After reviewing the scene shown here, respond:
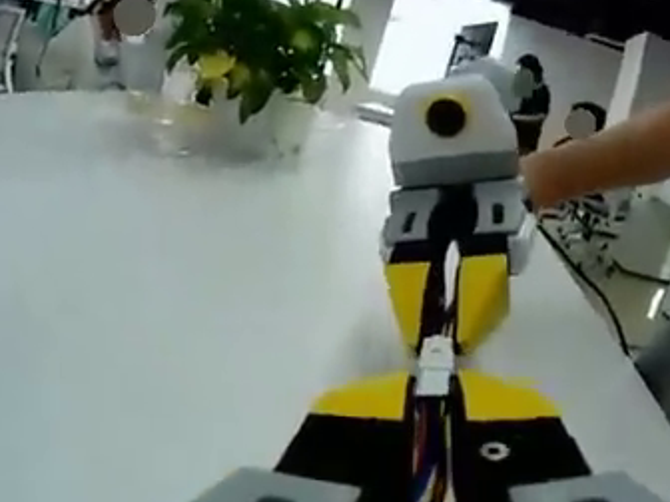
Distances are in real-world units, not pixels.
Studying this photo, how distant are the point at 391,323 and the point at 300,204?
10.54 inches

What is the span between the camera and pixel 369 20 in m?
4.78

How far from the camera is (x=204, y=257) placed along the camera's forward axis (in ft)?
1.16

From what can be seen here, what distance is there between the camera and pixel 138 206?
0.41 m

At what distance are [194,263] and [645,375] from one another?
0.40m

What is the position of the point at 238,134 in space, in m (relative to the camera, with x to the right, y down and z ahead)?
(-0.164, -0.182, 0.660)

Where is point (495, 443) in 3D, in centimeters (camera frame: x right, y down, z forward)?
(2.9, 3.9, 7.3)

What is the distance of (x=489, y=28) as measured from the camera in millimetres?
2503

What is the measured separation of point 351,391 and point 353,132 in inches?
53.39

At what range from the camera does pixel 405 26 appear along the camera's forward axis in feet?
15.31

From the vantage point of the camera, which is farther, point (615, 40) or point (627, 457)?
point (615, 40)

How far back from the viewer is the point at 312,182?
2.186 ft

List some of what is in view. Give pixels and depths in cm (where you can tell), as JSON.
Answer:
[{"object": "small white JST connector", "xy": [435, 363], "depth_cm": 13.1}, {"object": "white table", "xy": [62, 321]}, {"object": "potted plant", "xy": [260, 52], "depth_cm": 59.9}]

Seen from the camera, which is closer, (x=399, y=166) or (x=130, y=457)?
(x=130, y=457)

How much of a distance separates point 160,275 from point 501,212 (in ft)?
0.82

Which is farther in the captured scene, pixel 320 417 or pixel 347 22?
pixel 347 22

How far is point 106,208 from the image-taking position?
0.39 metres

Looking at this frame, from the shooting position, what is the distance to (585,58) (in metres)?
4.18
